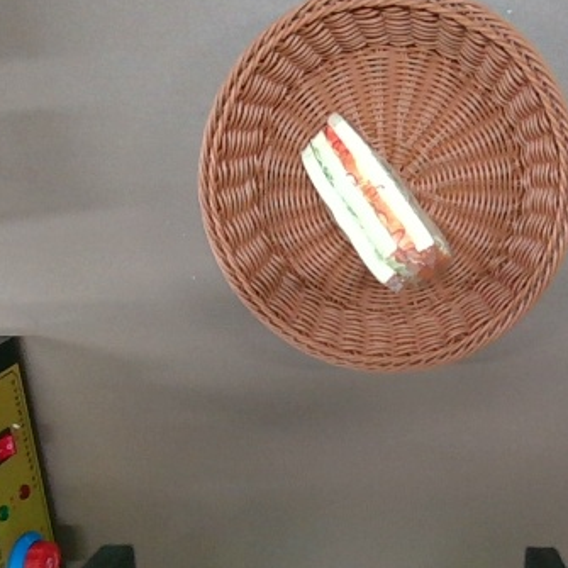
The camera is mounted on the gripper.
> In a right-to-left scan of the image, is the sandwich met before or after the midpoint?
A. after
B. before
B. before
> To put the basket at (516, 261) at the image centre by sliding the object itself, should it move right or left?
A. left
B. right
A. left
> Would lifting the sandwich straight up in the picture leave it on the right side of the image?
A. no
B. yes
B. yes
> To slide the basket at (516, 261) away from the centre of the photo, which side of it should you push on, left or right?
A. left
B. right
A. left
